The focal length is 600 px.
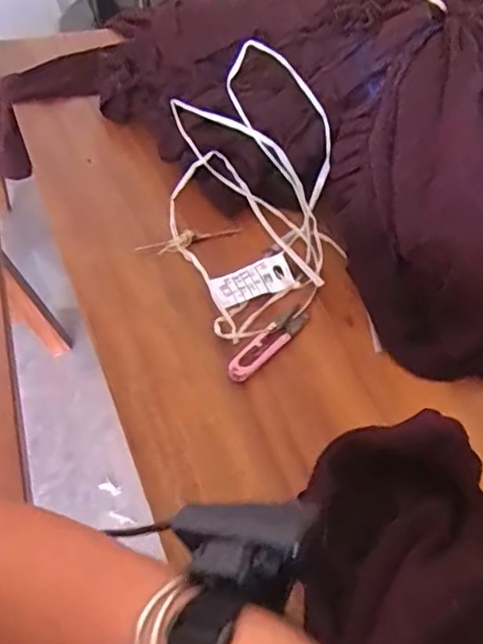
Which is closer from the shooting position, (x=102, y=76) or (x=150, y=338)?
(x=150, y=338)

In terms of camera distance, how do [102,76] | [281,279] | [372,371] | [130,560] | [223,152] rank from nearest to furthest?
[130,560], [372,371], [281,279], [223,152], [102,76]

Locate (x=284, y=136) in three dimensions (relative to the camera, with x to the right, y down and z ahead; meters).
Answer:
(0.043, -0.180, 0.594)

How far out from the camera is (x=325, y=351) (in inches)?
19.86

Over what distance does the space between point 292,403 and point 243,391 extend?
0.132 feet

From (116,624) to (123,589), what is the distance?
0.014 metres

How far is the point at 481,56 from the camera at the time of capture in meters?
0.492

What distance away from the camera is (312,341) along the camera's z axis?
1.669ft

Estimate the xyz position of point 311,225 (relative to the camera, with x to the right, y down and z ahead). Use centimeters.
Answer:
(6.8, -9.1, 57.5)

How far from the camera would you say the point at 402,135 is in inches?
19.31

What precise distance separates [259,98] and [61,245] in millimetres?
244

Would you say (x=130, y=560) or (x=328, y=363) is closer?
(x=130, y=560)

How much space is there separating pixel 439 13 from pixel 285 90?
0.152 m

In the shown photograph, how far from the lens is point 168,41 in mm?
651

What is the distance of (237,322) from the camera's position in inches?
20.46

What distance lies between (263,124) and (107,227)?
184mm

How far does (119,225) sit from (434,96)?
315mm

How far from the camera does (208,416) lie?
46.1cm

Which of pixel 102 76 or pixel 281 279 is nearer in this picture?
pixel 281 279

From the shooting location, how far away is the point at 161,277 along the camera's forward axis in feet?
1.814

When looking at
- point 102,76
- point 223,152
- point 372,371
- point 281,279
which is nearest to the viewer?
point 372,371

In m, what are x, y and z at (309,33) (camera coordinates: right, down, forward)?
(0.068, -0.282, 0.597)

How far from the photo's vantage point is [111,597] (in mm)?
268
